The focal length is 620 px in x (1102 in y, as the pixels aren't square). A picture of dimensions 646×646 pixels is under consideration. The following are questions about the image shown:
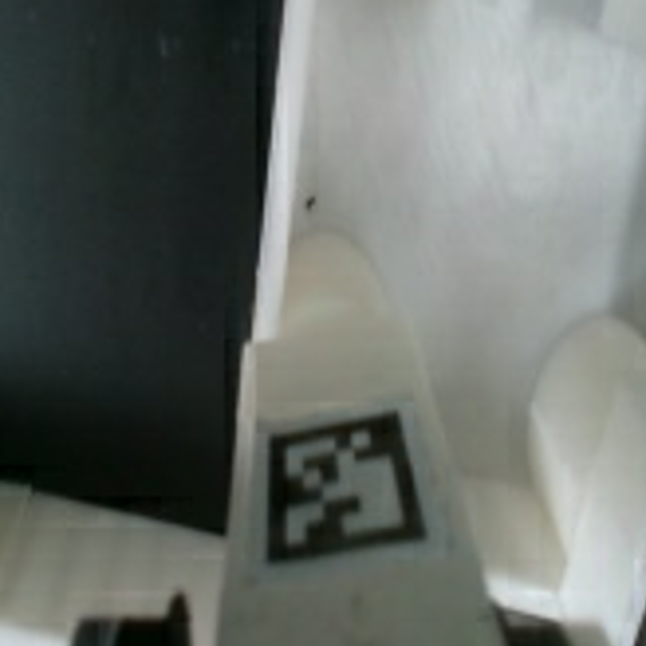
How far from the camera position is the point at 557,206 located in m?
0.15

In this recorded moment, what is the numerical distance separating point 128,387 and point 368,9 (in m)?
0.07

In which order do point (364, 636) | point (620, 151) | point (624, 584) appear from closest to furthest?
point (364, 636)
point (624, 584)
point (620, 151)

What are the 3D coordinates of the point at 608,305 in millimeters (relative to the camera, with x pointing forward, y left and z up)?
(152, -68, 2)

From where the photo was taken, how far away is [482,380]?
15.4 centimetres

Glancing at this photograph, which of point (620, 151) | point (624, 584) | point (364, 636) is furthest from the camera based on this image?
point (620, 151)

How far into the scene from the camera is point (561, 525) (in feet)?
0.46

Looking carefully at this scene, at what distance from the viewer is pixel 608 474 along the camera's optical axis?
12.6cm

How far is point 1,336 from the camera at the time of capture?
5.63 inches

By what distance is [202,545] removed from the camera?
156mm

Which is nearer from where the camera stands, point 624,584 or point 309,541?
point 309,541

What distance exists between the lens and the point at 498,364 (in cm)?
15.3

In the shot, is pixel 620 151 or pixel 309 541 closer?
pixel 309 541

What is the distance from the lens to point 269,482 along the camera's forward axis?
79mm

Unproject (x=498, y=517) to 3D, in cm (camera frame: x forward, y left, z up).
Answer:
(15.0, -4.1, -2.6)

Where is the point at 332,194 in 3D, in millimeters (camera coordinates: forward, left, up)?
(141, -2, 16)

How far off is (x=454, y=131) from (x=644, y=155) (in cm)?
4.4

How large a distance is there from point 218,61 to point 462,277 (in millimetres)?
63

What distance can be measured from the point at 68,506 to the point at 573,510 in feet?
0.39

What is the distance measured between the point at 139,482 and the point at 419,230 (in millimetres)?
77

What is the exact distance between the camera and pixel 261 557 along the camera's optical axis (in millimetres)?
71

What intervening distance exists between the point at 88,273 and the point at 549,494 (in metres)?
0.11

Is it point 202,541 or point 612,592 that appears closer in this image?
point 612,592
